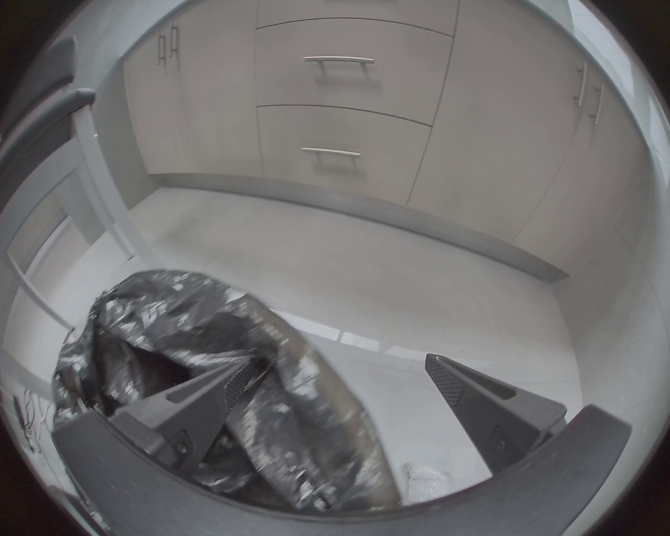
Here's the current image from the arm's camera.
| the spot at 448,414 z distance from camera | 241 mm |
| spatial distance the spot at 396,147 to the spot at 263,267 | 438 mm |
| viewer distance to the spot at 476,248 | 542 mm |
